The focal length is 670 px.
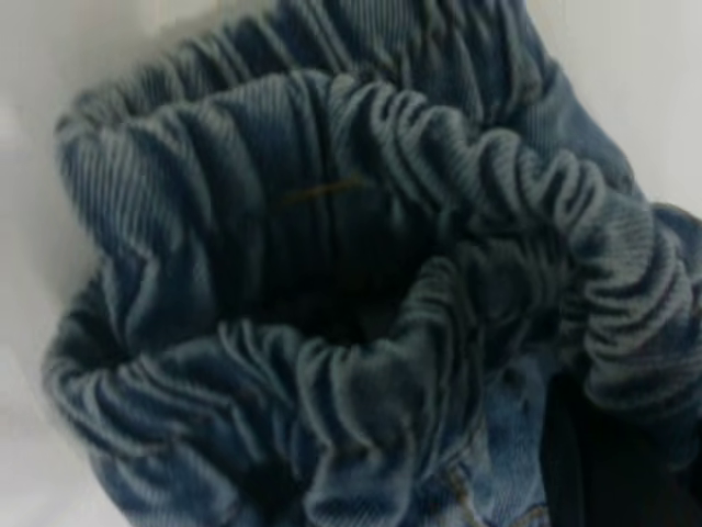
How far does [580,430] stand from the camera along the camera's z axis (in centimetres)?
10.3

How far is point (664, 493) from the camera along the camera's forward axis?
84mm

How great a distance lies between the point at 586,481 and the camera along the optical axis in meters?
0.089
